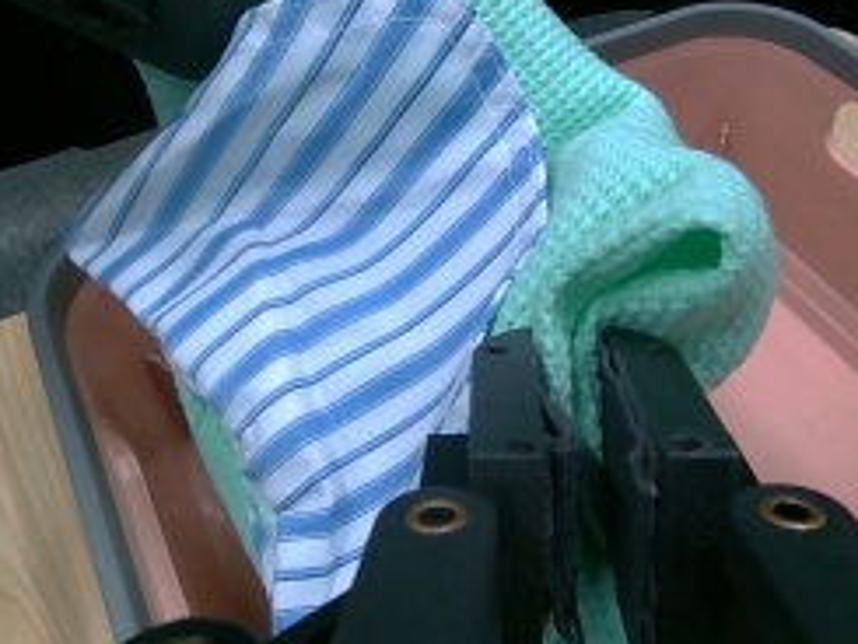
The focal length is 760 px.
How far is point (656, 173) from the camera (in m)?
0.10
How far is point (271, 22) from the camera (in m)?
0.12
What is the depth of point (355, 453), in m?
0.11
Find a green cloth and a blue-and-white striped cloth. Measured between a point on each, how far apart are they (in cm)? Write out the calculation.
Green cloth: pixel (649, 260), depth ≈ 9.9 cm
Blue-and-white striped cloth: pixel (309, 236), depth ≈ 13.8 cm
Gap across the image ≈ 5.5 cm
Depth gap = 13.8 - 9.9 = 3.9 cm
Straight-line distance = √(gap across the image² + depth gap²) = √(5.5² + 3.9²) = 6.7 cm
